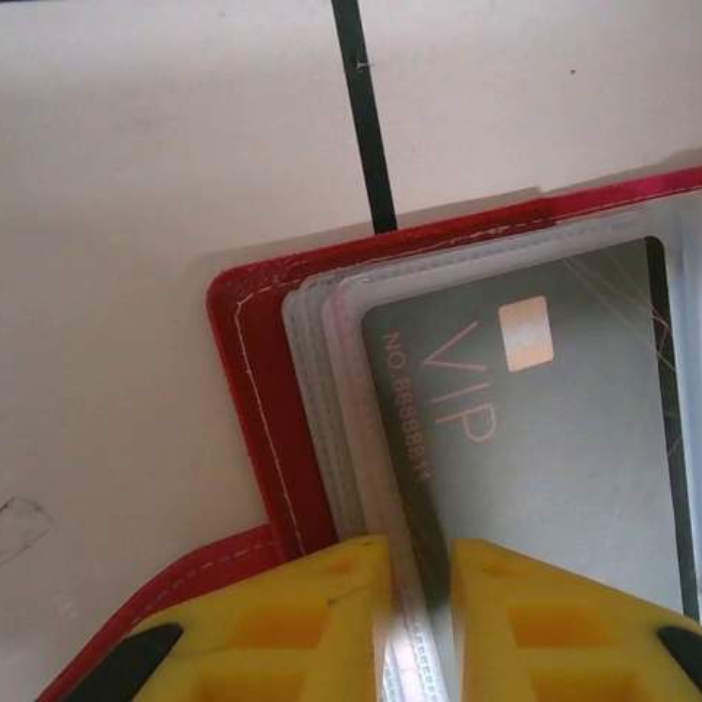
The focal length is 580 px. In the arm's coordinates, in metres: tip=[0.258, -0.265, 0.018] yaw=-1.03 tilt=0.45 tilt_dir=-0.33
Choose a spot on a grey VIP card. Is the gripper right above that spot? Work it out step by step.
Grey VIP card: pixel (530, 424)
Where the gripper would land: (416, 563)
Gap right in the image ≈ 0.020 m
Gap up in the image ≈ 0.022 m
Image right, in the arm's axes = (cos(yaw), sin(yaw)) = (cos(-1.03), sin(-1.03)) = (0.515, -0.857)
Image up, in the arm's axes = (-sin(yaw), cos(yaw)) = (0.857, 0.515)
Move = gap right × image right + gap up × image up = 0.020 × (0.515, -0.857) + 0.022 × (0.857, 0.515) = (0.029, -0.006) m
New position = tip + move = (0.258, -0.265) + (0.029, -0.006) = (0.287, -0.271) m
Length of the move = √(0.029² + (-0.006)²) = 0.030 m
Lined up (within 0.02 m)? 0.030 ≥ 0.02, so no
